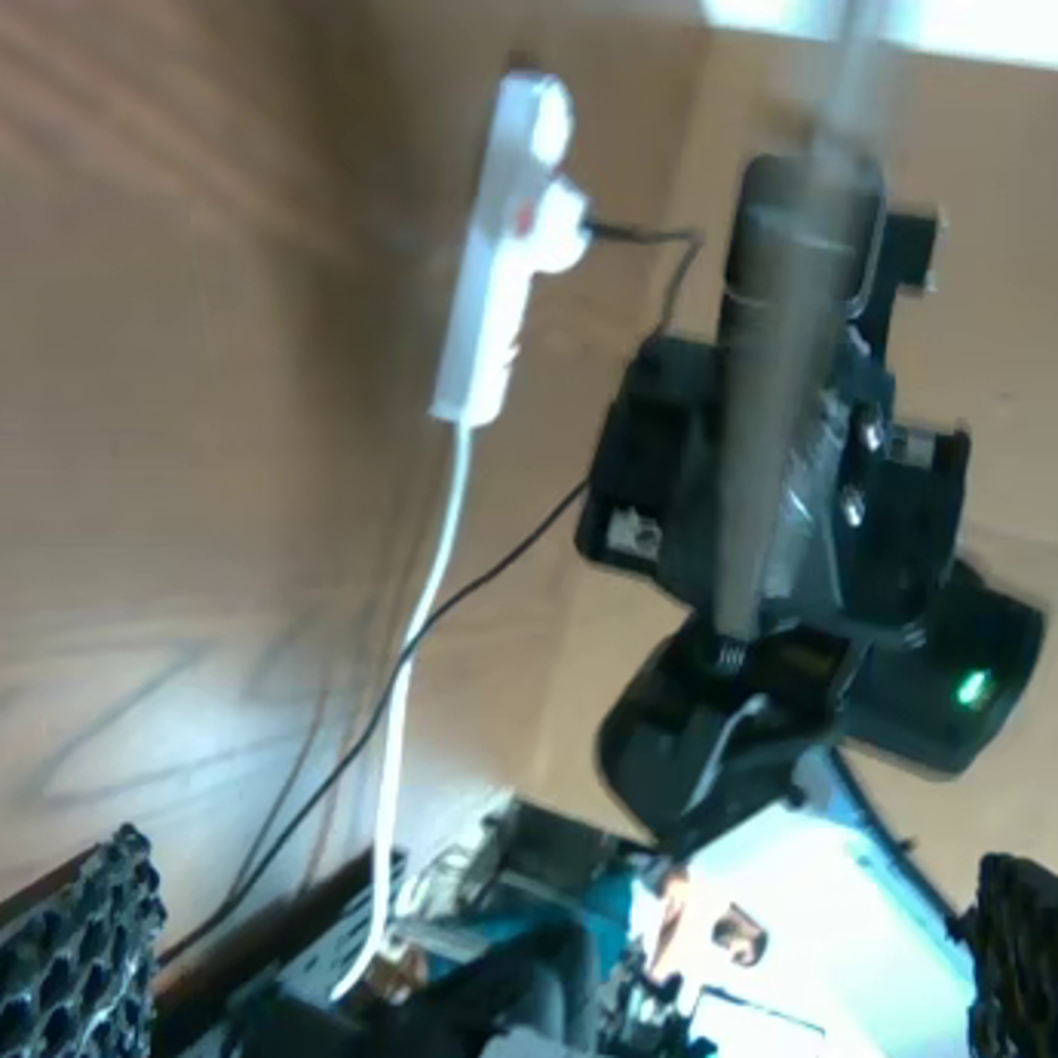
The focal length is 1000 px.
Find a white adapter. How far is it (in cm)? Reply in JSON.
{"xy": [525, 231], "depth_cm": 56.9}
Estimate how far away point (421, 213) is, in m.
0.54
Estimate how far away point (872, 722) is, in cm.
35.1
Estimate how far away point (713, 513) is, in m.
0.24
